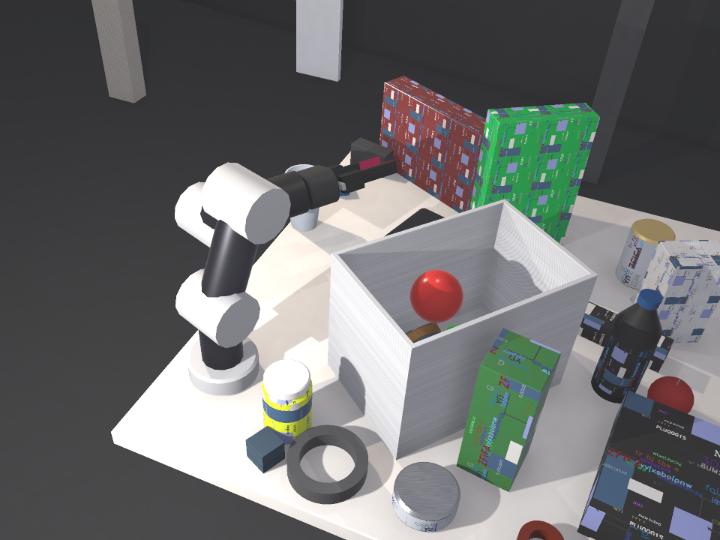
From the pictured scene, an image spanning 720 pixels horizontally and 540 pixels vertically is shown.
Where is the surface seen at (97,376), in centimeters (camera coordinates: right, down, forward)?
(-76.9, 31.1, 209.7)

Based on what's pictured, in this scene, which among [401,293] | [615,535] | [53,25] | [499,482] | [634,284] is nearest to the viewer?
[615,535]

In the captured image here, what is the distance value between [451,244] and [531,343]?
0.821ft

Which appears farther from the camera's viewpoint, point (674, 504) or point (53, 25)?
point (53, 25)

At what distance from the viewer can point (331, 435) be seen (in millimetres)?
979

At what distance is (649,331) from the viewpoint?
0.99 metres

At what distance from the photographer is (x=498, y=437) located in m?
0.90

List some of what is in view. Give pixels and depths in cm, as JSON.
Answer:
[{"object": "box", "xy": [685, 286], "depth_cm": 110.0}]

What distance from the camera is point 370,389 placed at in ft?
3.23

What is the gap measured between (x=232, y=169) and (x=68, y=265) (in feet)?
5.75

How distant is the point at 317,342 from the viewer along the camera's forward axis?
1.14 m

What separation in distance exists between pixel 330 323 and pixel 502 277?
0.30 metres

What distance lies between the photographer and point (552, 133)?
1197 mm

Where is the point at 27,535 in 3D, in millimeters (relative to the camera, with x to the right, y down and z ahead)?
(-795, 634, 1709)

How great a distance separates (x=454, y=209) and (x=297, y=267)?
36.4 centimetres

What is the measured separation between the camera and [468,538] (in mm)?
896

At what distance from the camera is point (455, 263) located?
111.5 centimetres

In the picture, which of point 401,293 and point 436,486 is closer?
point 436,486
